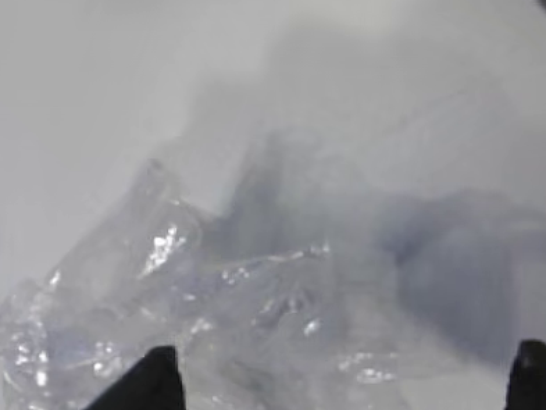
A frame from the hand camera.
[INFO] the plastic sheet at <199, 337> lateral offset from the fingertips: 3.2 centimetres to the left
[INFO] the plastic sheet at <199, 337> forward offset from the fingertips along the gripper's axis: 3.5 centimetres
